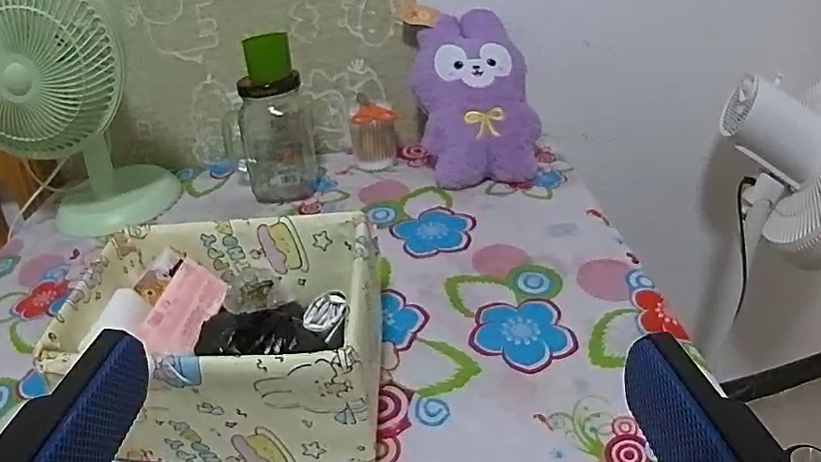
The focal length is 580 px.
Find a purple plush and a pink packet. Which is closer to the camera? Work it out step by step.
Purple plush: at (470, 68), depth ≈ 65.5 cm
Pink packet: at (193, 297), depth ≈ 36.8 cm
Comparison: 36.8 < 65.5
Answer: pink packet
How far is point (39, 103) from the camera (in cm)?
51.6
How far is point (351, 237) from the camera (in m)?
0.413
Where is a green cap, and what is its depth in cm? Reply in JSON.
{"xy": [266, 54], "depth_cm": 60.7}
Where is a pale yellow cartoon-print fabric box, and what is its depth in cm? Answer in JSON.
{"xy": [277, 411], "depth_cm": 29.1}
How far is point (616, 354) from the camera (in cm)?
38.1
